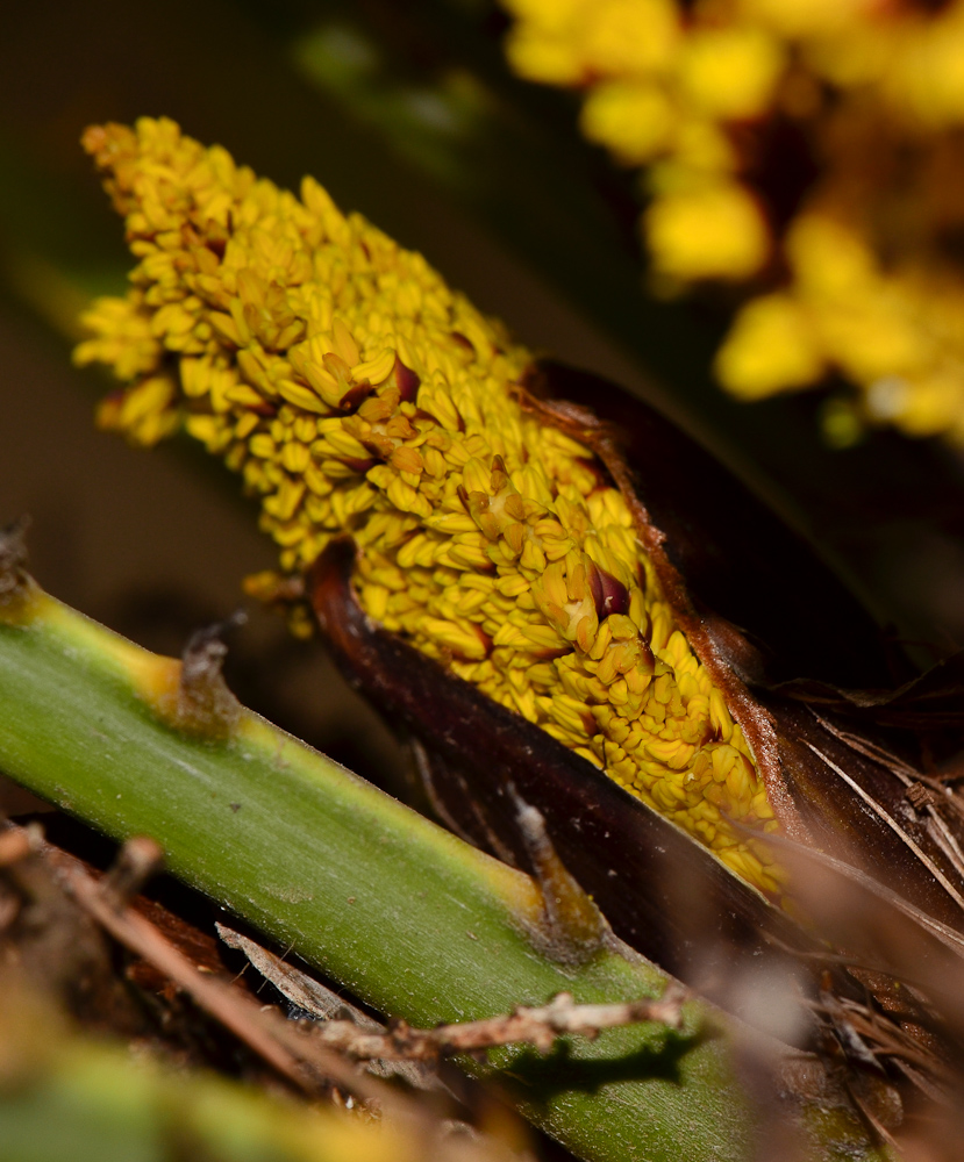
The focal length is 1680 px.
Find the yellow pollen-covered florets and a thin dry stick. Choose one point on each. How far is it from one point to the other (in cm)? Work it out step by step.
Yellow pollen-covered florets: at (408, 468), depth ≈ 17.6 cm
Thin dry stick: at (501, 1027), depth ≈ 15.0 cm
Offset across the image ≈ 5.3 cm
Depth offset = 17.6 - 15.0 = 2.6 cm
Total distance = sqrt(offset across the image^2 + depth offset^2) = sqrt(5.3^2 + 2.6^2) = 5.9 cm
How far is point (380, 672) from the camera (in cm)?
18.3
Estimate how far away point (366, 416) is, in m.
0.17
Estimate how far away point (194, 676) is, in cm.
15.6
